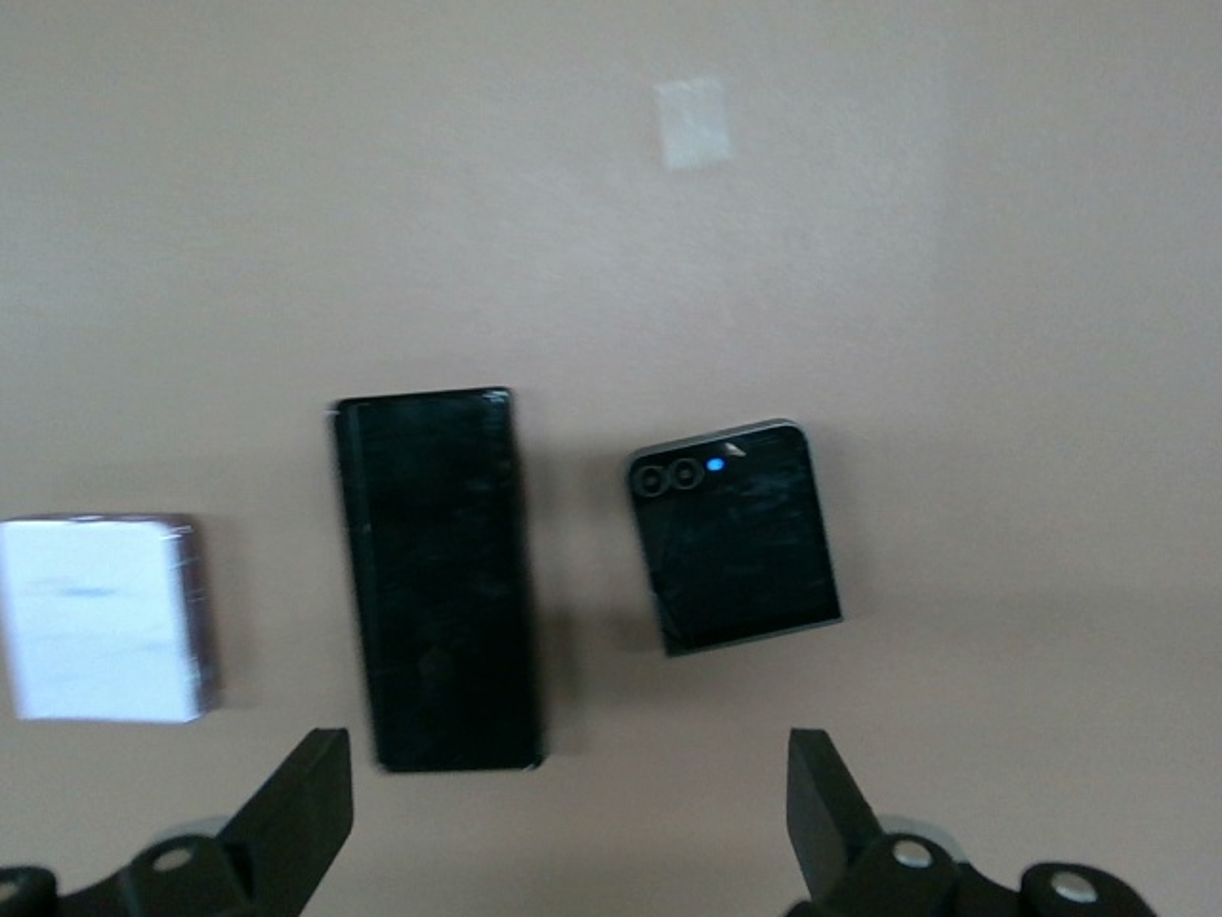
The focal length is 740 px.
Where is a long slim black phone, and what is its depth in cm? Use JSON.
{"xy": [436, 575], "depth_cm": 29.5}
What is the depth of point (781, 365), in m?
0.29
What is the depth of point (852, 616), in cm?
30.4
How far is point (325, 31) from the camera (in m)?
0.27
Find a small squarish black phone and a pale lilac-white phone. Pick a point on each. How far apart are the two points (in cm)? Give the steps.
Small squarish black phone: at (736, 541), depth ≈ 28.7 cm
Pale lilac-white phone: at (102, 616), depth ≈ 29.8 cm
Offset in the image plane ≈ 25.7 cm
Depth offset = 29.8 - 28.7 = 1.1 cm
Total distance = √(offset in the image plane² + depth offset²) = √(25.7² + 1.1²) = 25.7 cm
